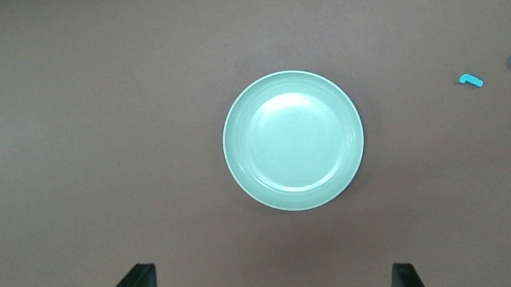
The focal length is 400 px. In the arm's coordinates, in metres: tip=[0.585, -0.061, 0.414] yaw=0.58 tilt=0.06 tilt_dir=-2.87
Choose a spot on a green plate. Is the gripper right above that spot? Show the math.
Green plate: pixel (293, 132)
Spot straight below the gripper: (309, 144)
Error right in the image ~ -0.023 m
Error up in the image ~ 0.018 m
Image right, in the arm's axes = (cos(yaw), sin(yaw)) = (cos(0.58), sin(0.58)) = (0.836, 0.548)
Image up, in the arm's axes = (-sin(yaw), cos(yaw)) = (-0.548, 0.836)
Move = error right * image right + error up * image up = -0.023 * (0.836, 0.548) + 0.018 * (-0.548, 0.836) = (-0.029, 0.002) m
New position = tip + move = (0.585, -0.061) + (-0.029, 0.002) = (0.556, -0.059) m
Distance to move = sqrt((-0.029)**2 + 0.002**2) = 0.029 m
Lined up (within 0.02 m)? 0.029 >= 0.02, so no
